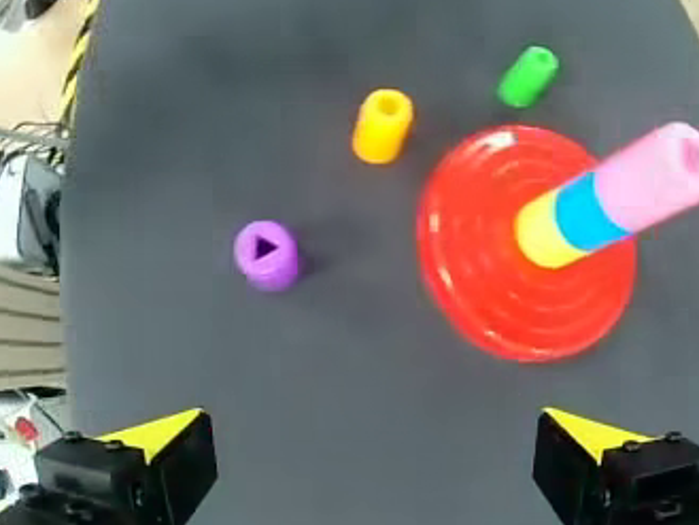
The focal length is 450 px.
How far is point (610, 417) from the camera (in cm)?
30.2
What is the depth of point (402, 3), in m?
0.345
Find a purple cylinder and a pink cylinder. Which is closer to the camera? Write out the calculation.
Purple cylinder: pixel (262, 251), depth ≈ 24.5 cm
Pink cylinder: pixel (663, 173), depth ≈ 16.4 cm
Depths: 16.4 < 24.5
Closer to the camera: pink cylinder
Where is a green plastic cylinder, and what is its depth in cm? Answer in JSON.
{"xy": [532, 73], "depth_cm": 30.3}
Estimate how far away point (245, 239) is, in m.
0.233
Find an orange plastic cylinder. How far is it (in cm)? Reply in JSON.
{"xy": [385, 113], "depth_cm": 27.3}
